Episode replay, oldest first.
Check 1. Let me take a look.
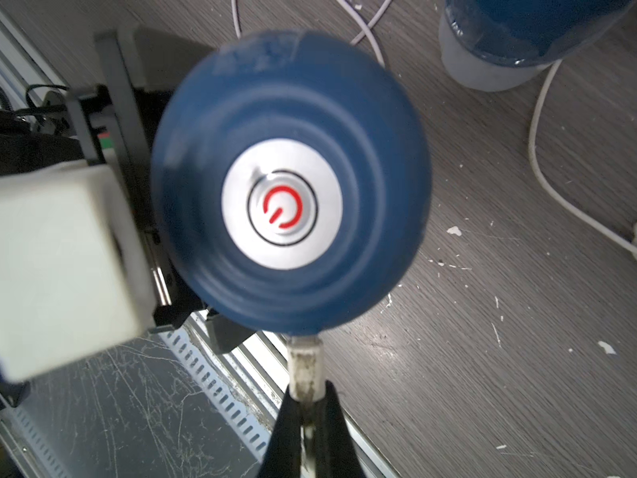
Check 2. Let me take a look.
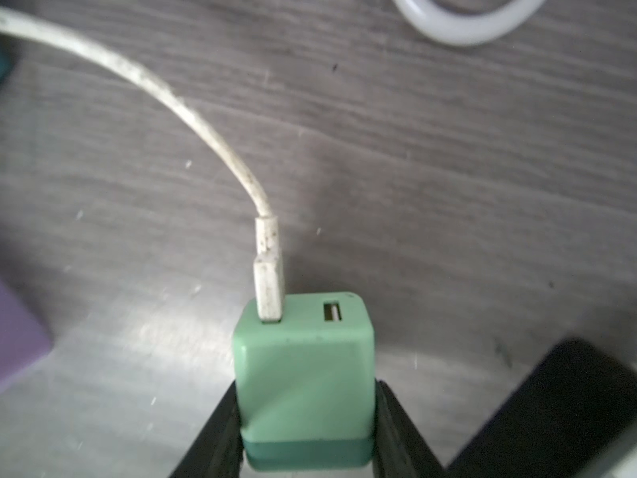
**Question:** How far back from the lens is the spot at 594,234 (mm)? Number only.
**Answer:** 97

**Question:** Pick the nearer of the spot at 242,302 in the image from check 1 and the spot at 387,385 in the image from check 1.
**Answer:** spot at 242,302 in the image from check 1

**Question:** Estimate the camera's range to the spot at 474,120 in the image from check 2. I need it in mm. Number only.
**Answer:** 92

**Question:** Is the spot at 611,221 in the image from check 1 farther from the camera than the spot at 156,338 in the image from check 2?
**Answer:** yes

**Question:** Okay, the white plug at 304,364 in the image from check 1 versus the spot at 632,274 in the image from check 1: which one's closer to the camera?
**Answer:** white plug at 304,364 in the image from check 1

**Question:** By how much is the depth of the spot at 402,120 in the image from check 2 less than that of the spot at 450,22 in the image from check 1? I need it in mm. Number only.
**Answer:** 62

